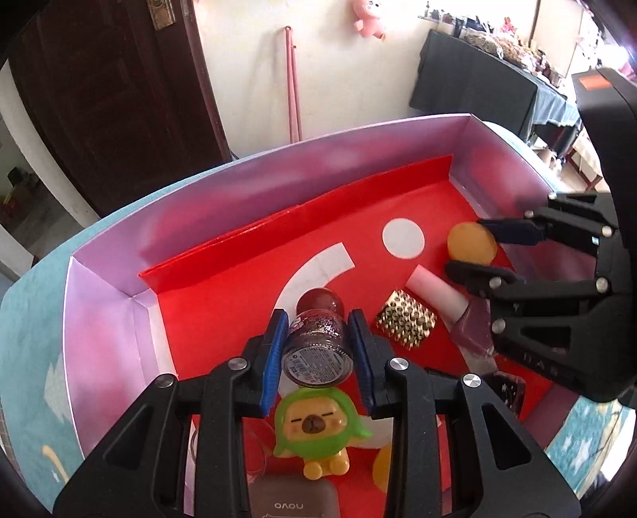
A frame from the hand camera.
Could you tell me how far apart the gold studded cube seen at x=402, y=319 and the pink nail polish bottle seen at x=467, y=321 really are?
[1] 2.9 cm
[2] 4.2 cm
[2] 4.2 cm
